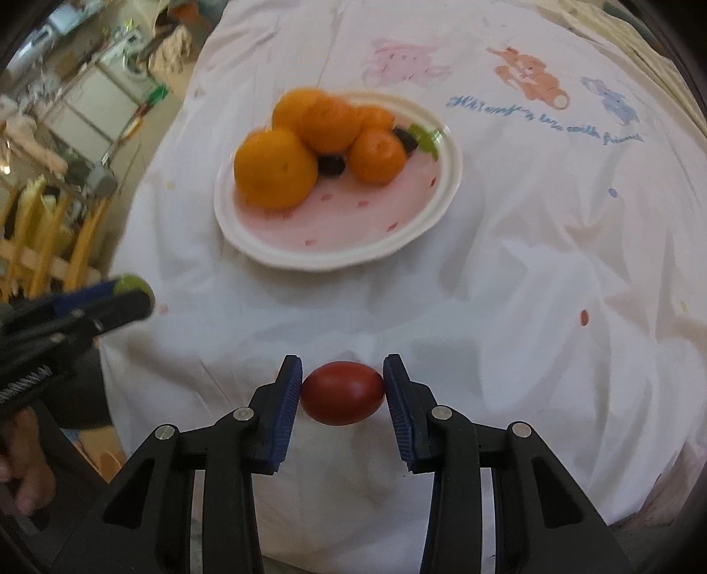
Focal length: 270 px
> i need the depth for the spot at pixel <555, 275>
14.3 centimetres
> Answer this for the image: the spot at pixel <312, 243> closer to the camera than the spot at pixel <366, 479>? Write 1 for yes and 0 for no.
0
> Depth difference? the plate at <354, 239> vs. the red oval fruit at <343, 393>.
7.2 centimetres
